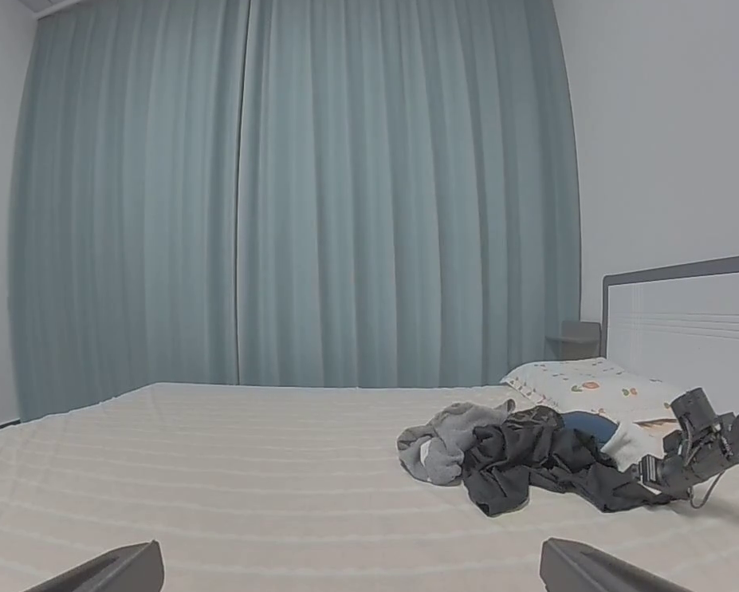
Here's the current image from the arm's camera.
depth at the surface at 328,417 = 1.17 m
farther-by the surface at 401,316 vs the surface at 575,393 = 0.89 m
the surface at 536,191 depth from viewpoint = 1.97 m
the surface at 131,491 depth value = 0.61 m
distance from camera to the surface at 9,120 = 2.06 m
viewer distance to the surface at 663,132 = 1.22 m
